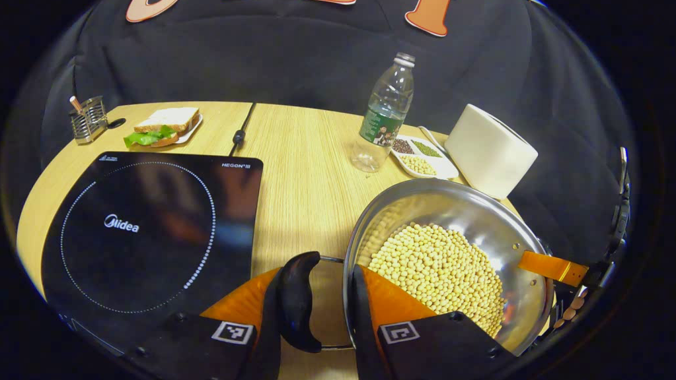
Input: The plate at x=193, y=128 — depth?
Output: The range from the camera to the plate at x=193, y=128 is 32.6 centimetres.
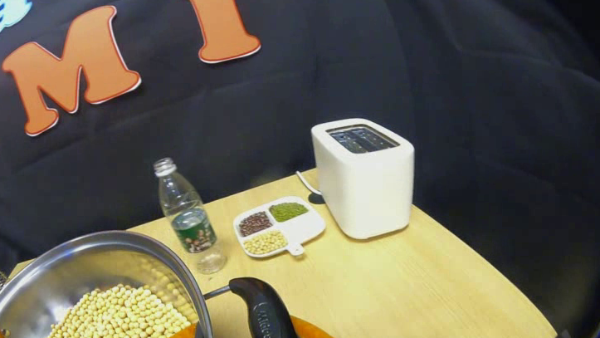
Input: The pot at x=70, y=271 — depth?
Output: The range from the camera to the pot at x=70, y=271 is 17.3 centimetres.
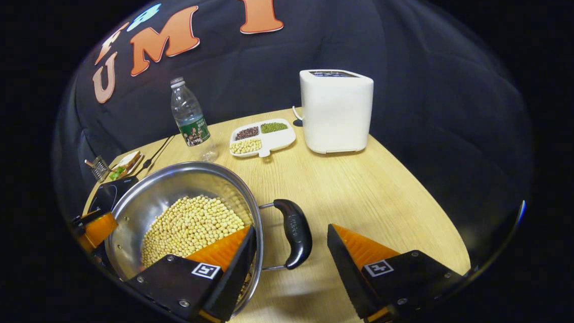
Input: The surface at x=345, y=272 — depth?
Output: The range from the camera to the surface at x=345, y=272 is 8.1 centimetres.
